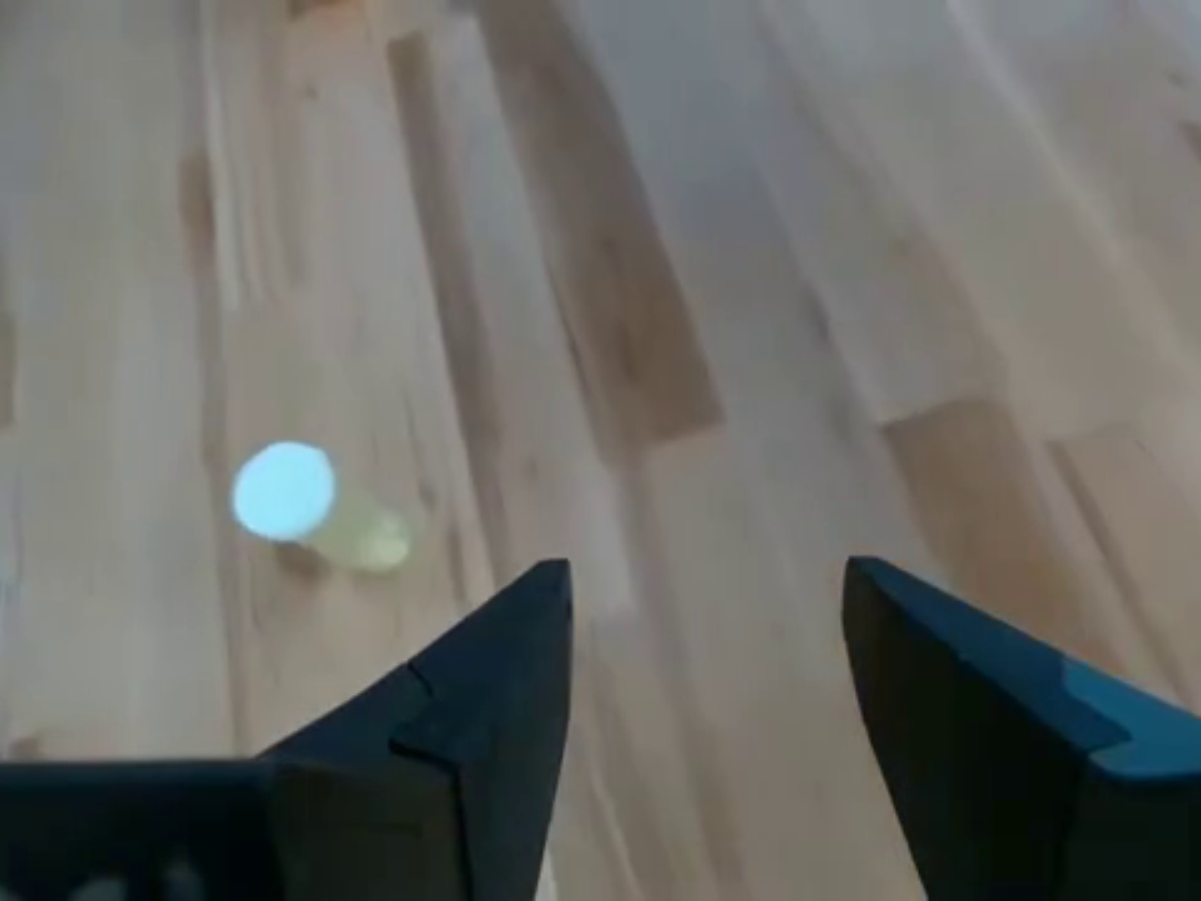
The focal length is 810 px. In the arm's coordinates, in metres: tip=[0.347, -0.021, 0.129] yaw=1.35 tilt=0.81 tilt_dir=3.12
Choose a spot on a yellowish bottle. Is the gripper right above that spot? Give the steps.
Yellowish bottle: at (296, 496)
Going straight down, the gripper lands at: (775, 713)
Offset right in the image ≈ -0.119 m
Offset up in the image ≈ 0.050 m
Image right, in the arm's axes = (cos(yaw), sin(yaw)) = (cos(1.35), sin(1.35)) = (0.219, 0.976)
Image up, in the arm's axes = (-sin(yaw), cos(yaw)) = (-0.976, 0.219)
Move = offset right × image right + offset up × image up = -0.119 × (0.219, 0.976) + 0.050 × (-0.976, 0.219) = (-0.075, -0.105) m
New position = tip + move = (0.347, -0.021) + (-0.075, -0.105) = (0.272, -0.126) m
Length of the move = √((-0.075)² + (-0.105)²) = 0.129 m
Lined up (within 0.02 m)? 0.129 ≥ 0.02, so no
